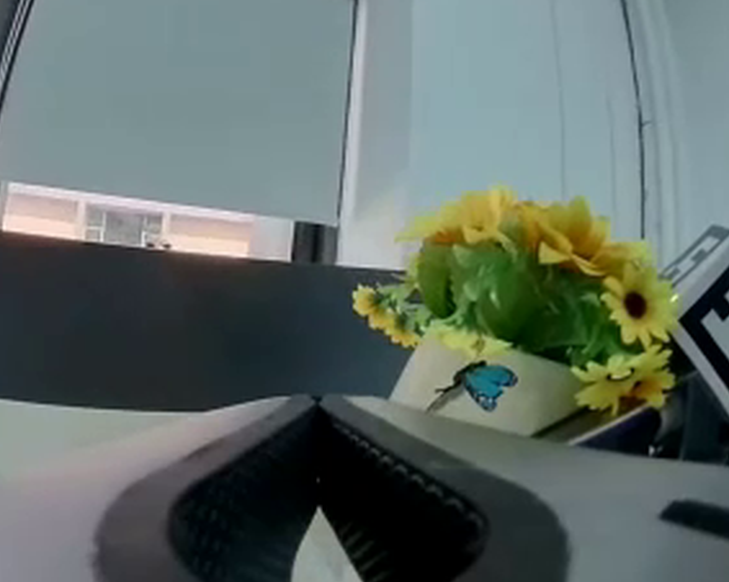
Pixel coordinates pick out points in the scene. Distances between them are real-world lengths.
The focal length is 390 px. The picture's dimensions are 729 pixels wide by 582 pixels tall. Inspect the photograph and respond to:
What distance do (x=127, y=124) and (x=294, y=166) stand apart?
0.334m

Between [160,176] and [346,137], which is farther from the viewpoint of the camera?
[346,137]

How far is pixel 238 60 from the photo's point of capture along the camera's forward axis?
2.120 ft

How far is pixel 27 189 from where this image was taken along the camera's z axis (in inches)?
22.12

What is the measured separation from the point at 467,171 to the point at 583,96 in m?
0.580

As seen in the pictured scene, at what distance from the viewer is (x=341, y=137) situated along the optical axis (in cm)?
78.8

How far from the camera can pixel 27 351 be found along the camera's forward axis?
34.1cm

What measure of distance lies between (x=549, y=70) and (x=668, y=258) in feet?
2.497

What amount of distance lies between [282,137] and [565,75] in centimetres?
79.2

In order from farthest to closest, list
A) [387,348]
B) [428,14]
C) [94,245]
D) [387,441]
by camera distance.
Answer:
[428,14] > [387,348] > [94,245] > [387,441]

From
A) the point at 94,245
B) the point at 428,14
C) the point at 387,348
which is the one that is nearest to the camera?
the point at 94,245

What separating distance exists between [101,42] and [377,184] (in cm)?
59.1

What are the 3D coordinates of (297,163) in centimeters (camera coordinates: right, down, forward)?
(-13.3, -25.6, 74.5)

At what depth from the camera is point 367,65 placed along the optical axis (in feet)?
2.478

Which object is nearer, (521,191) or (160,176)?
(160,176)

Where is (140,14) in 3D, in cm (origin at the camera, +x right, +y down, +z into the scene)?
(-41.5, -51.0, 53.3)

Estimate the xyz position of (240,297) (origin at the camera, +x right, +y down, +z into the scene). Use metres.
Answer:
(-0.146, 0.010, 0.452)

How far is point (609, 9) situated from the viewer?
107.2cm

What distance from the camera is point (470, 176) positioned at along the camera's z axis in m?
0.732

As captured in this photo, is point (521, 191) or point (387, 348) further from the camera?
point (521, 191)

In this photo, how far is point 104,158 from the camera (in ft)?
1.824

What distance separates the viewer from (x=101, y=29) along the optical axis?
0.505 metres

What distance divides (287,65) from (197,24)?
0.204 metres
